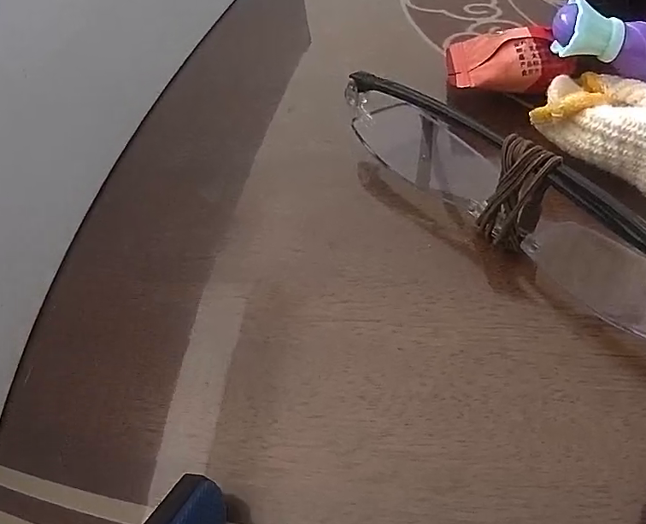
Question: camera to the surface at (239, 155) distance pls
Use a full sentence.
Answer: The depth of the surface at (239, 155) is 192 mm.

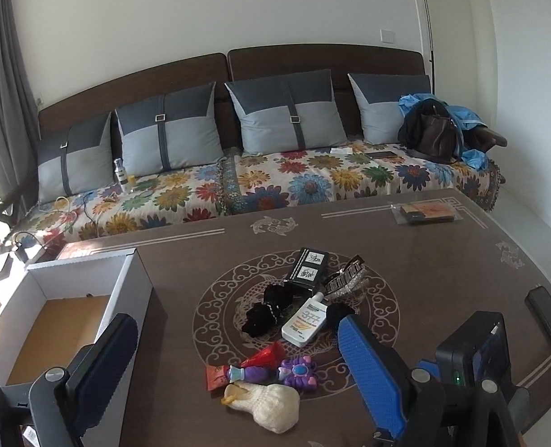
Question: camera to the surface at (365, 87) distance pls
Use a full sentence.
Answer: The depth of the surface at (365, 87) is 1410 mm.

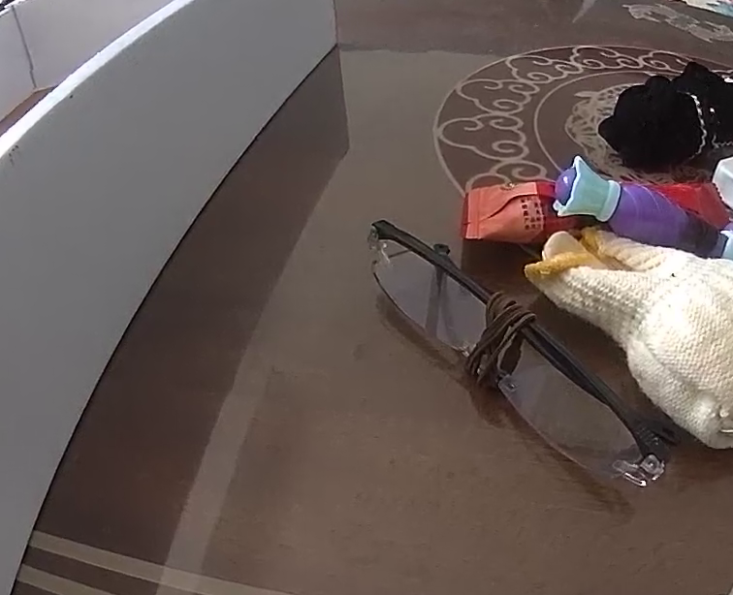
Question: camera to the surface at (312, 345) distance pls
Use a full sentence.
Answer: The depth of the surface at (312, 345) is 223 mm.

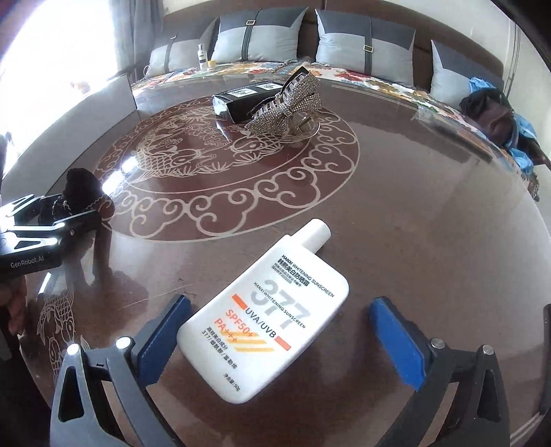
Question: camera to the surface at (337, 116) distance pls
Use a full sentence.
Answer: The depth of the surface at (337, 116) is 259 mm.

